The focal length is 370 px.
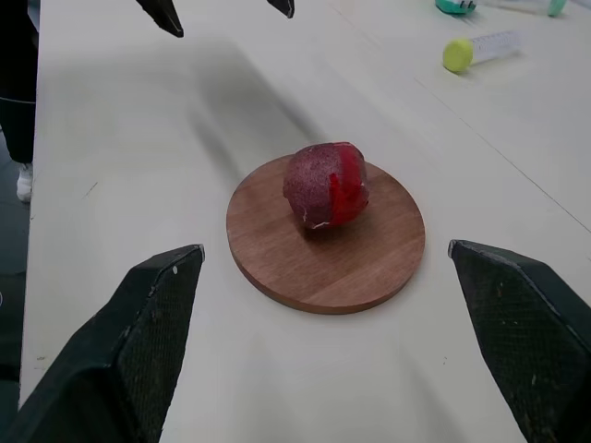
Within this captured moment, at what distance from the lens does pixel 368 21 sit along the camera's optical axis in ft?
1.65

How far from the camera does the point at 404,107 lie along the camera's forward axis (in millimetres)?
378

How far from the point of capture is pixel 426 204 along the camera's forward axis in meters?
0.29

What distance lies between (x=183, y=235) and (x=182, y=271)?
0.593ft

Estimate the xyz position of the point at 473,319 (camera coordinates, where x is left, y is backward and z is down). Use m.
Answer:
(-0.046, -0.091, 0.025)

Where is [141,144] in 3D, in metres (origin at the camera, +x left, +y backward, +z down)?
(0.129, -0.315, -0.067)

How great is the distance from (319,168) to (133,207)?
145 mm

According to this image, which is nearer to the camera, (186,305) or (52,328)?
(186,305)

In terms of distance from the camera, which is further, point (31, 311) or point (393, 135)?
point (393, 135)

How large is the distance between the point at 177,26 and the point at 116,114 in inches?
6.74

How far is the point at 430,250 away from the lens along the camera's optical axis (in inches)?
10.25

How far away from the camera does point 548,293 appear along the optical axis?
6.6 cm

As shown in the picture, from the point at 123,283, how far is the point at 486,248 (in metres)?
0.08

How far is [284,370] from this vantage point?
0.20m

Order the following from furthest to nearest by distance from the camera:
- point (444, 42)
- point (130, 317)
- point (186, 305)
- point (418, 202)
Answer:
point (444, 42) → point (418, 202) → point (186, 305) → point (130, 317)

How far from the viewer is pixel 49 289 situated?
23.0cm

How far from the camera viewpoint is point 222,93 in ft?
1.22

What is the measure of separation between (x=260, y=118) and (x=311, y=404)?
25.2cm

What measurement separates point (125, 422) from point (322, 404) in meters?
0.16

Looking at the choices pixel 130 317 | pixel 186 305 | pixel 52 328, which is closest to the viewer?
pixel 130 317

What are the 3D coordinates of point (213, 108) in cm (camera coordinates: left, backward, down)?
(7.4, -35.4, -11.0)

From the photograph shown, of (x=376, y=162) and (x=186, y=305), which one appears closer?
(x=186, y=305)

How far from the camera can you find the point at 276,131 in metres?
0.34
